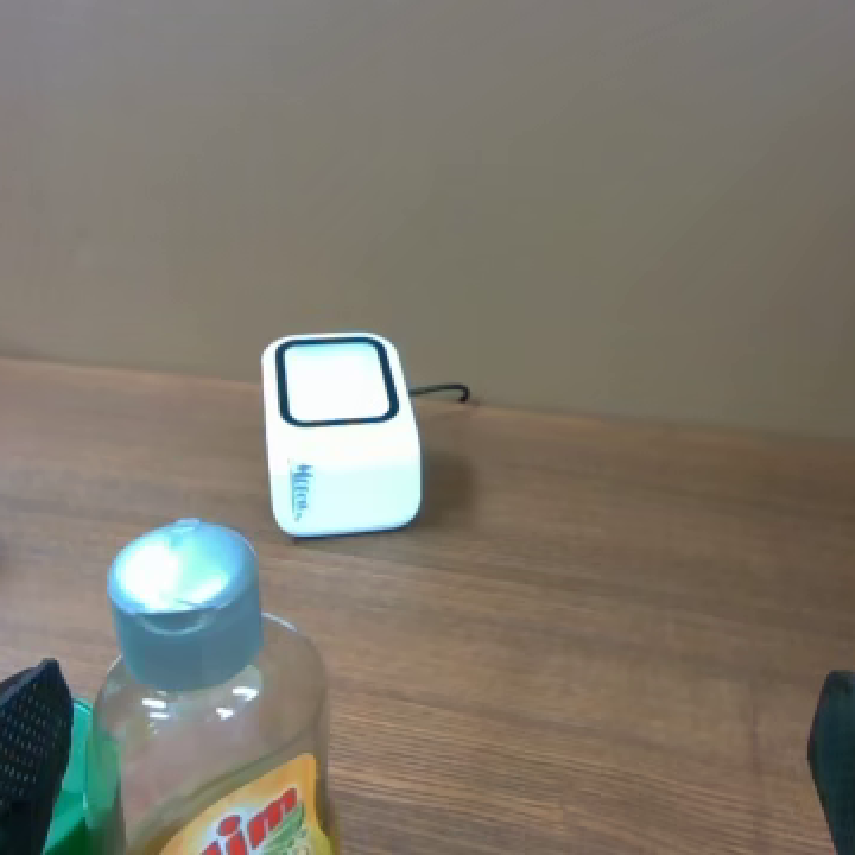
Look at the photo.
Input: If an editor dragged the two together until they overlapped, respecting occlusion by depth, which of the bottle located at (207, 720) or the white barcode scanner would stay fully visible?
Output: the bottle
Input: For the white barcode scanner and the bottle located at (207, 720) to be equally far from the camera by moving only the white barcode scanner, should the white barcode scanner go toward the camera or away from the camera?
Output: toward the camera
